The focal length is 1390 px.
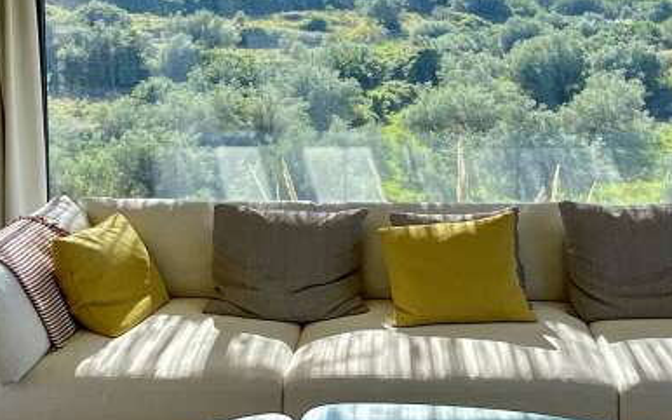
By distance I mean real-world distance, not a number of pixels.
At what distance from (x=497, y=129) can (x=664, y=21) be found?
3.10 ft

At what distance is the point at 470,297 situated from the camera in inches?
182

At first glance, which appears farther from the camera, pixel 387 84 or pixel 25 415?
pixel 387 84

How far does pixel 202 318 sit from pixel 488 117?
2335 mm

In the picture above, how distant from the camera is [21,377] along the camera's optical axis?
13.9 feet

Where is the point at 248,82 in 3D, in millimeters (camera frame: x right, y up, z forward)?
(-419, 607, 6655)

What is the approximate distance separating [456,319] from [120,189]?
2.60 metres

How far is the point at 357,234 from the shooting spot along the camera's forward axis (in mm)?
4903

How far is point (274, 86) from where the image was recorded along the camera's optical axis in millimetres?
6641

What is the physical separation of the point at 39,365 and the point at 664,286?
2.07m

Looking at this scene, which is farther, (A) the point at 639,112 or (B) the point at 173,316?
(A) the point at 639,112

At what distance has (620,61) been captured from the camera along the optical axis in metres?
6.55

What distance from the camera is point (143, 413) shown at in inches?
166

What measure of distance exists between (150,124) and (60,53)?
1.81 ft

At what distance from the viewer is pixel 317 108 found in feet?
21.8

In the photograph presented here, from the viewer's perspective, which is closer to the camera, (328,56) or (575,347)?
(575,347)

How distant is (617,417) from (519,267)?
0.87 metres

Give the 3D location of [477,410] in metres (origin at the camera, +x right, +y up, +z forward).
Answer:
(0.39, -0.54, 3.76)

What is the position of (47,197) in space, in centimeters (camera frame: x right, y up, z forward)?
(-138, 6, 675)

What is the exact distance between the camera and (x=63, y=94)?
673 cm

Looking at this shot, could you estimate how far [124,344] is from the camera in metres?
4.46
